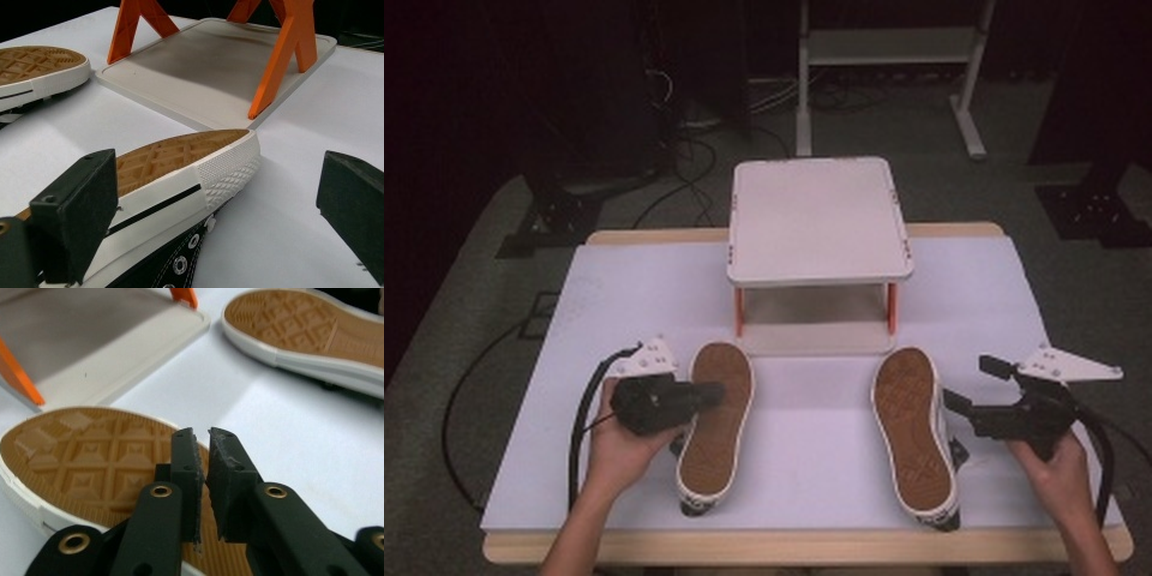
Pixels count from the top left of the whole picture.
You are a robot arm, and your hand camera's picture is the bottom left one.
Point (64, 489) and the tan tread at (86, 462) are 29 mm apart.
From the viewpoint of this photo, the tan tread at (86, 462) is 141 mm away.
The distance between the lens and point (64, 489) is 113 mm.
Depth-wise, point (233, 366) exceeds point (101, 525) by 205 mm.
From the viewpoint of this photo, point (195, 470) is 81 mm away.
